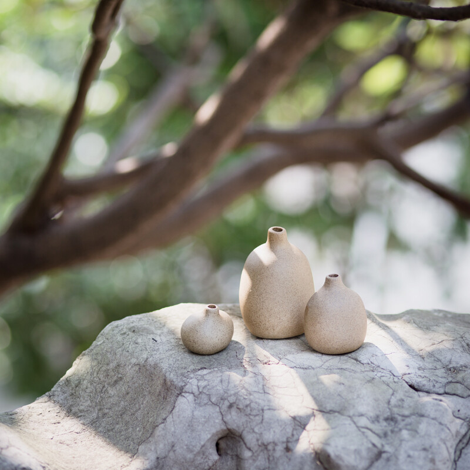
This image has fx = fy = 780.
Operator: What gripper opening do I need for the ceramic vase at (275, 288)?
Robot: 0.105 m
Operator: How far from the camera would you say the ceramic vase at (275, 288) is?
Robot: 1.102 m
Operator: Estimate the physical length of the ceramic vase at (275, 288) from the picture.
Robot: 0.157 m
